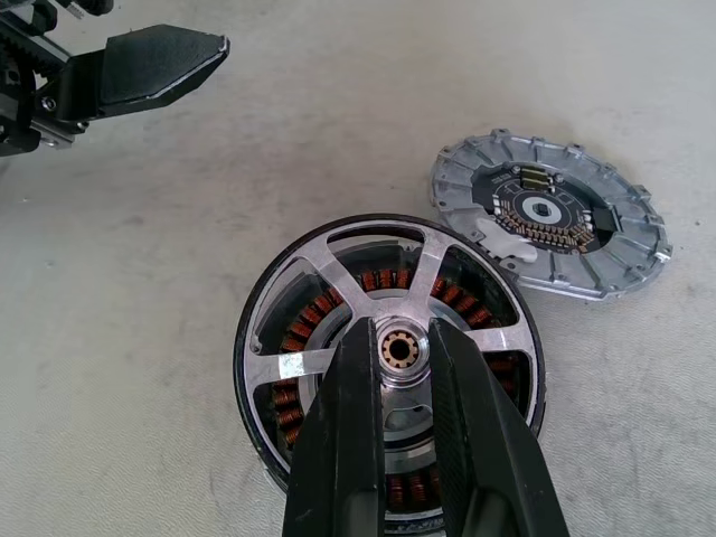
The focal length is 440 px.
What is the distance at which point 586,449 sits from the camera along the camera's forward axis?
137mm

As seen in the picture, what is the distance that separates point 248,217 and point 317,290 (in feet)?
0.306

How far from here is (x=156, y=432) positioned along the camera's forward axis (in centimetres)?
15.8

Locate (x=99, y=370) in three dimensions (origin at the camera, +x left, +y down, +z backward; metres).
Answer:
(0.100, 0.041, -0.174)

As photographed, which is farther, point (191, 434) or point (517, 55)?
point (517, 55)

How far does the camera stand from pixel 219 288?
187mm

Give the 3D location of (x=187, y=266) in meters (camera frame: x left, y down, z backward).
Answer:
(0.072, -0.001, -0.195)

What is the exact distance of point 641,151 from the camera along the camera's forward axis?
0.194 meters

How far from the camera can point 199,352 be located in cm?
17.2

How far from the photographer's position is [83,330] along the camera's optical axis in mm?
185

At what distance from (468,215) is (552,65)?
0.140 m

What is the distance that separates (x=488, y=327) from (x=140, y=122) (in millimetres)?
231

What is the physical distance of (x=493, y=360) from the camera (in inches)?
4.43

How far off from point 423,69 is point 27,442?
0.253 m

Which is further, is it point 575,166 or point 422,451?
point 575,166

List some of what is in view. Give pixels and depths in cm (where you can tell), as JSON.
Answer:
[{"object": "spoked rotor", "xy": [385, 337]}, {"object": "lid", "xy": [549, 213], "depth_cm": 16.4}]

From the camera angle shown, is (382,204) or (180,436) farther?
(382,204)

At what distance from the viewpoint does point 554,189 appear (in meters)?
0.171
